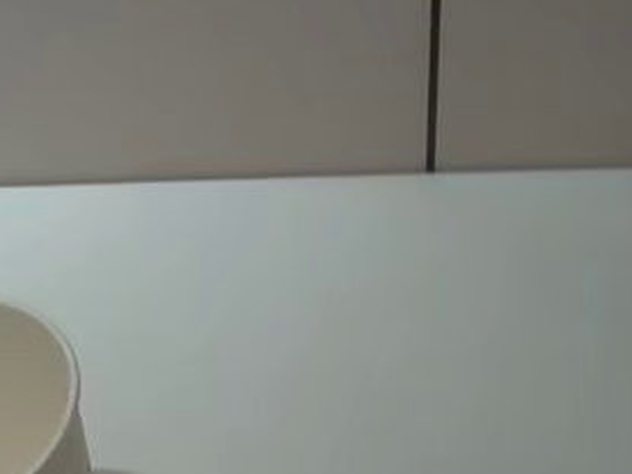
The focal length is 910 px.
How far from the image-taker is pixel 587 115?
1.528ft

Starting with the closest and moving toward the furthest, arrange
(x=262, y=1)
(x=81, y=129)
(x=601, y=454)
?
(x=601, y=454) → (x=262, y=1) → (x=81, y=129)

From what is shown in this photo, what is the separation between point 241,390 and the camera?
40.7 centimetres

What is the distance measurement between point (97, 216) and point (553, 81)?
247 mm

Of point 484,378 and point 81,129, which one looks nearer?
point 484,378

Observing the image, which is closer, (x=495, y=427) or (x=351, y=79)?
(x=495, y=427)

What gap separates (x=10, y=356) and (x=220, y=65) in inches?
8.56

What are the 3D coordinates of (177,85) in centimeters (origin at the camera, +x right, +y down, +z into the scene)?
(-7.1, -7.6, 46.3)

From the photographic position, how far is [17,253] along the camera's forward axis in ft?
1.575

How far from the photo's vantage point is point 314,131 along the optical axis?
1.568 ft

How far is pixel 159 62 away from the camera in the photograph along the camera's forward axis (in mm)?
454

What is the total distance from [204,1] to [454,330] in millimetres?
195

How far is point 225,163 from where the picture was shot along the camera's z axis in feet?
1.619

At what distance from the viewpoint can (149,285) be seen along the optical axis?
45.9 centimetres

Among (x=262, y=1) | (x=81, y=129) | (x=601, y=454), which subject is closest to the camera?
(x=601, y=454)

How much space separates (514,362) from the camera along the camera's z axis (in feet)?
1.361

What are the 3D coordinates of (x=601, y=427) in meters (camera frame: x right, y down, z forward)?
(0.122, 0.082, 0.388)

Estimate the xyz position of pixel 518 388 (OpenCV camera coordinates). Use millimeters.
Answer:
(90, 68, 404)

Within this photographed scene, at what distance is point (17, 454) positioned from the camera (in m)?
0.307

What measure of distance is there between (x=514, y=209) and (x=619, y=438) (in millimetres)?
142

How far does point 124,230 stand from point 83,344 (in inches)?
3.06

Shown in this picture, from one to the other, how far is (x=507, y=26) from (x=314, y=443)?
0.213 m

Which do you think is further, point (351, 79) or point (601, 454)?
point (351, 79)
